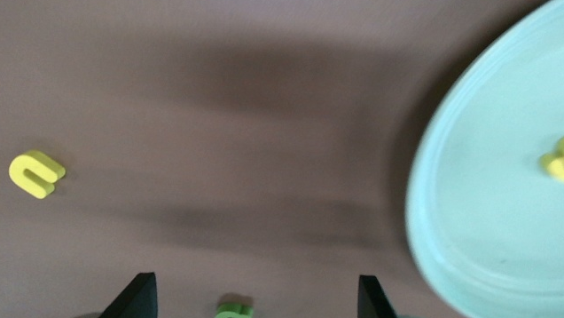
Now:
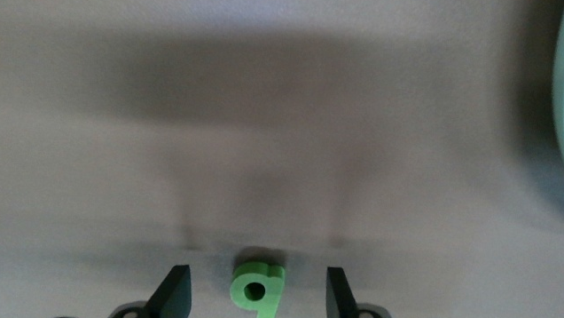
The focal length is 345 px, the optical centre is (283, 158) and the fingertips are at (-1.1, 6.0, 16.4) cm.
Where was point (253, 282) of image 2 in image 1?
[229, 317]
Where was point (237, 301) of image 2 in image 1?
out of view
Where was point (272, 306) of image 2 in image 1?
out of view
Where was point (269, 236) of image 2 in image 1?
[242, 287]
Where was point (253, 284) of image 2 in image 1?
out of view
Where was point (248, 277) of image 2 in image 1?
[226, 314]
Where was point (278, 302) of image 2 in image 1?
out of view
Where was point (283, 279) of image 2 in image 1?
[250, 316]
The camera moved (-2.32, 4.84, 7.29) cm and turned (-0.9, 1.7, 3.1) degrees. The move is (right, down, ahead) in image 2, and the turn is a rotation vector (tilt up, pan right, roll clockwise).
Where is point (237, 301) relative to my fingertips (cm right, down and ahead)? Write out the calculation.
Match in image 1: out of view, so can't triangulate
Depth ~ 15.9 cm
Right of the camera = (x - centre x) * depth / focal length = (237 - 283) * 15.9 / 345 = -2.1 cm
Down from the camera = (y - centre y) * depth / focal length = (301 - 158) * 15.9 / 345 = 6.6 cm
Offset = (right, down, depth) - fingertips = (-2.1, 6.6, 15.9) - (-1.1, 6.0, 16.4) = (-1.0, 0.6, -0.5) cm
Would the fingertips close on that exact spot? yes
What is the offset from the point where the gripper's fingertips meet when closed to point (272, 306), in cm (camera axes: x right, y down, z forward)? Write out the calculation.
Match in image 1: out of view, so can't triangulate
Depth ~ 16.2 cm
Right of the camera = (x - centre x) * depth / focal length = (272 - 283) * 16.2 / 345 = -0.5 cm
Down from the camera = (y - centre y) * depth / focal length = (306 - 158) * 16.2 / 345 = 6.9 cm
Offset = (right, down, depth) - fingertips = (-0.5, 6.9, 16.2) - (-1.1, 6.0, 16.4) = (0.6, 0.9, -0.2) cm
Would the fingertips close on that exact spot? yes
